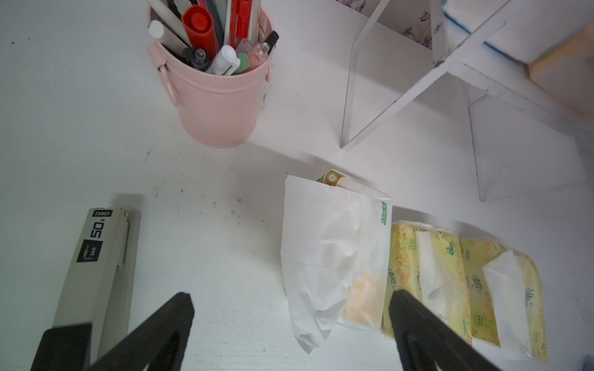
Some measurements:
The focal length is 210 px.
After the pale yellow tissue pack at pixel [481, 250] and the pen cup at pixel [215, 101] trade places, the pen cup at pixel [215, 101] ends up on which side of where it started in the image, right or left? Right.
A sideways reach starts at the pale yellow tissue pack at pixel [481, 250] and ends at the pen cup at pixel [215, 101]. Which image direction is that, right or left? Left.
